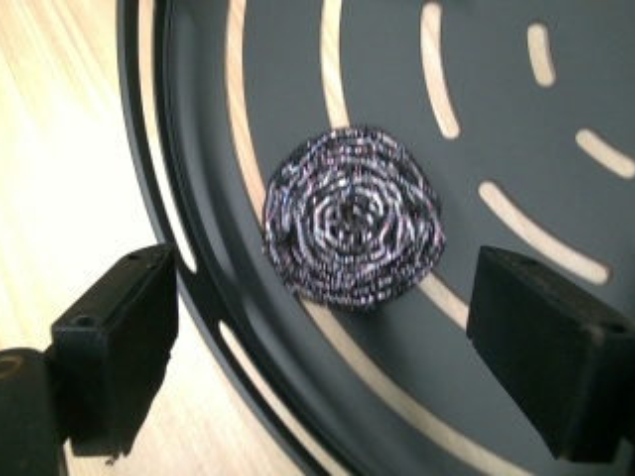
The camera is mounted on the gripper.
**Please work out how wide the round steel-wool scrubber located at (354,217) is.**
54 millimetres

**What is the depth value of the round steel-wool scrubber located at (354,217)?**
130 millimetres

